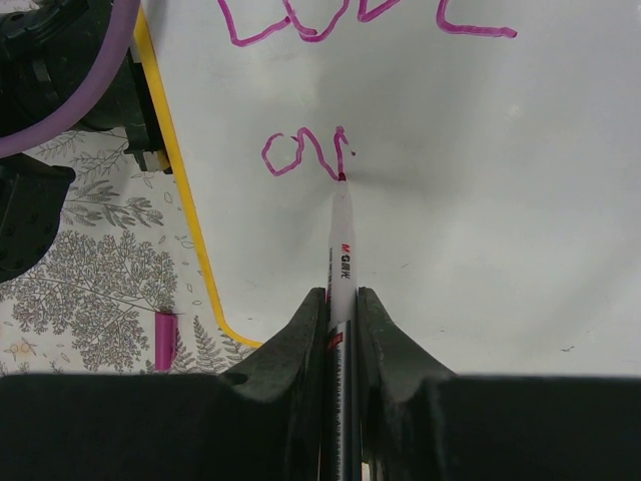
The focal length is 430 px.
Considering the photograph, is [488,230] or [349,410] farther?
[488,230]

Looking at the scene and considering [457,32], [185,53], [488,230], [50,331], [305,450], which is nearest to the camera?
[305,450]

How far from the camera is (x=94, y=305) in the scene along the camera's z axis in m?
0.34

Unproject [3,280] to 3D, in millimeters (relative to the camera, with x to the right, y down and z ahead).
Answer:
(-169, 21, 239)

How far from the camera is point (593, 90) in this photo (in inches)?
5.51

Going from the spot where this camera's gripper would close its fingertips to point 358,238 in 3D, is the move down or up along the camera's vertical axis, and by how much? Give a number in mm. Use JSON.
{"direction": "up", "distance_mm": 21}

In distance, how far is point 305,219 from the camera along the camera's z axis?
20.4 centimetres

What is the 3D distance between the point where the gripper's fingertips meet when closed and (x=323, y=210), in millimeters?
60

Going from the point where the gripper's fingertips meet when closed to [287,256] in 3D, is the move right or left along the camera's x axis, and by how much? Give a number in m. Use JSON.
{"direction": "left", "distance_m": 0.024}

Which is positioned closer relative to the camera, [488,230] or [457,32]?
[457,32]

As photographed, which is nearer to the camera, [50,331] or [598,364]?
[598,364]

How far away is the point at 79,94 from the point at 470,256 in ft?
0.57

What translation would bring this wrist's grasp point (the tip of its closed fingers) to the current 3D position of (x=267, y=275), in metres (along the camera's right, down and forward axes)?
(-0.036, -0.001, 0.087)

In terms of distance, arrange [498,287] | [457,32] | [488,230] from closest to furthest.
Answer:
[457,32], [488,230], [498,287]

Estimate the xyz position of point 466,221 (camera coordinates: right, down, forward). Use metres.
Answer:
(0.065, -0.008, 0.189)

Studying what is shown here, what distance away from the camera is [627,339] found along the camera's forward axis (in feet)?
0.73

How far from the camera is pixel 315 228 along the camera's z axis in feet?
0.68

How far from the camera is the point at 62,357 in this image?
0.34m

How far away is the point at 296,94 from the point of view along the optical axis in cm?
16.3

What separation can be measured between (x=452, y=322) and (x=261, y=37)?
0.17m

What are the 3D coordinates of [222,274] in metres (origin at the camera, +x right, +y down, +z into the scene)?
(-0.054, 0.019, 0.243)

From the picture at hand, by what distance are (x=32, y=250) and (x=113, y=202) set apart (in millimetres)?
100

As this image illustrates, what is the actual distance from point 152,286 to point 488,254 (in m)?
0.24

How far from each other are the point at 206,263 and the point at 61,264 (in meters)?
0.17

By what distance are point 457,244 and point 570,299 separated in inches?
2.76

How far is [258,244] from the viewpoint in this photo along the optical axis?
0.724ft

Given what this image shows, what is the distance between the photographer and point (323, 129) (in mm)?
171
